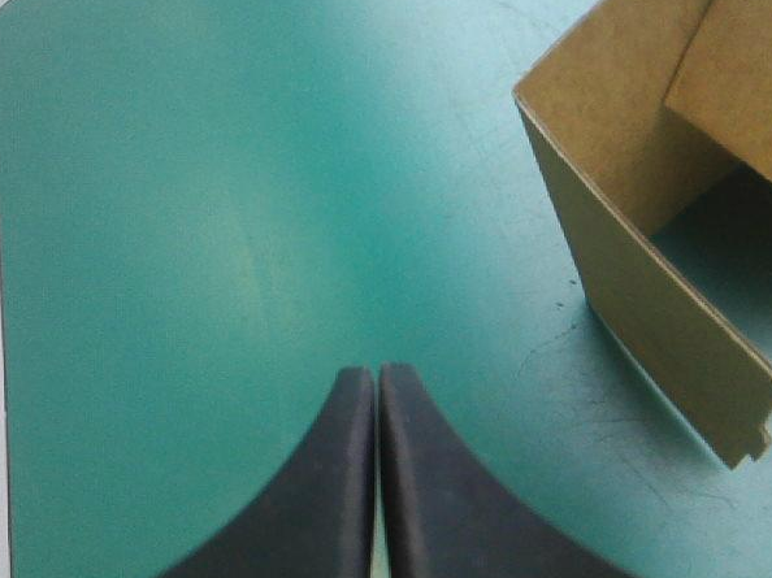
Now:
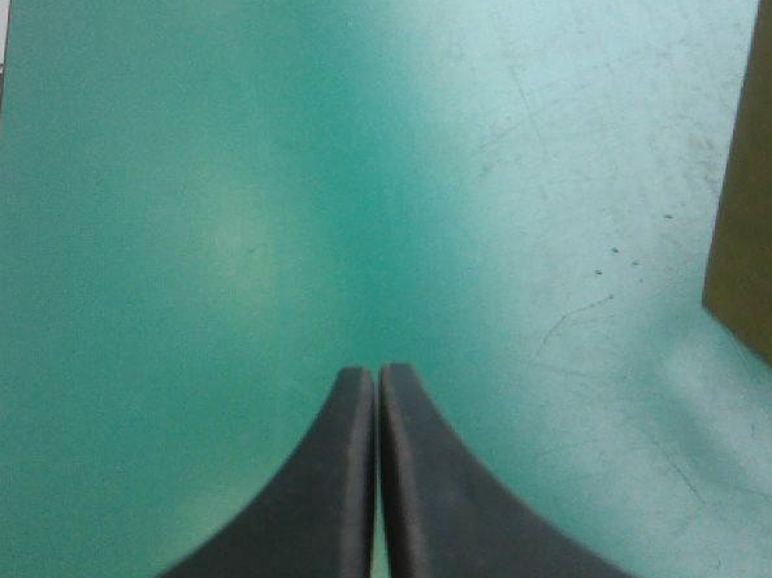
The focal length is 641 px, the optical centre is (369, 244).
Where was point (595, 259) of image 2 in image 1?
[556, 292]
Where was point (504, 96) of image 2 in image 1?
[457, 144]
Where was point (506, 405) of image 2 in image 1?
[490, 439]
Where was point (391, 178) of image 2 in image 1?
[363, 234]
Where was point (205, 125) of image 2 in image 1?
[188, 200]
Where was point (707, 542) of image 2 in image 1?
[679, 545]
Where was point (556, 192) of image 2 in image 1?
[514, 232]
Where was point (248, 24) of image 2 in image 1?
[214, 97]
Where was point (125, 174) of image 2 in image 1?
[120, 256]
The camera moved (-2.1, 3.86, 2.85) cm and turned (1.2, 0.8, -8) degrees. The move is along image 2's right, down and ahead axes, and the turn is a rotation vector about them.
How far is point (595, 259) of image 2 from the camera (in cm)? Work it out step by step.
Match in image 1: (556, 292)
Lens distortion: small
Corrected for the turn = (556, 292) rotated by (-1.2, -0.8, 8) degrees = (537, 330)
Parallax in y = 330 - 259 = 71 px
Pixels from centre = 330 - 244 = 86 px
Depth = (focal length · move down - pixels from centre · move ahead) / parallax = (641 · 3.86 - 86 · 2.85) / 71 = (2474.26 - 245.1) / 71 = 2229.16 / 71 = 31.4 cm
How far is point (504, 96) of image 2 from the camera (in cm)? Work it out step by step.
Match in image 1: (457, 144)
Lens distortion: small
Corrected for the turn = (457, 144) rotated by (-1.2, -0.8, 8) degrees = (460, 170)
Parallax in y = 170 - 96 = 74 px
Pixels from centre = 170 - 244 = -74 px
Depth = (focal length · move down - pixels from centre · move ahead) / parallax = (641 · 3.86 - (-74) · 2.85) / 74 = (2474.26 - (-210.9)) / 74 = 2685.16 / 74 = 36.3 cm
